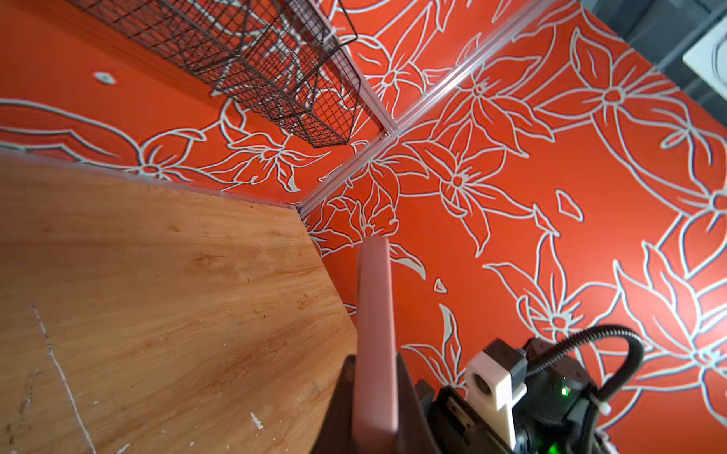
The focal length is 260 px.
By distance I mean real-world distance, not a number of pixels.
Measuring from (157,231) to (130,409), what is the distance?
24.1 centimetres

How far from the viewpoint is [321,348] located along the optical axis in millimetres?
596

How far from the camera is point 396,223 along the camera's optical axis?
79.7 cm

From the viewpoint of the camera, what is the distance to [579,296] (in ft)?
2.01

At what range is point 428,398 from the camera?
0.936 ft

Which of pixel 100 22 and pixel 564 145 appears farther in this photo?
pixel 564 145

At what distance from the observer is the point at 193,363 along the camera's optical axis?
0.37m

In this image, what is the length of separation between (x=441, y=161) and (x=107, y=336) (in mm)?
746

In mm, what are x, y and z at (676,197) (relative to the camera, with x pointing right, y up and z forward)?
(675, 59, 549)

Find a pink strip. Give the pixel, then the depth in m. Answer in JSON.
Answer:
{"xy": [374, 317], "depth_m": 0.082}

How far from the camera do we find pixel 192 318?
15.99 inches

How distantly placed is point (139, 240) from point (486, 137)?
781 millimetres

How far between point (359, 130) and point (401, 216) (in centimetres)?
26.6

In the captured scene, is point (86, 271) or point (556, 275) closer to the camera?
point (86, 271)

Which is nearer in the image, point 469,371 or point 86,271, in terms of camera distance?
point 469,371

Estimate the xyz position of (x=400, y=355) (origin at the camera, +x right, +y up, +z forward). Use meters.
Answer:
(0.013, -0.042, 0.092)

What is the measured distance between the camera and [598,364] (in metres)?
0.60

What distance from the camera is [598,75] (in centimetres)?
61.0
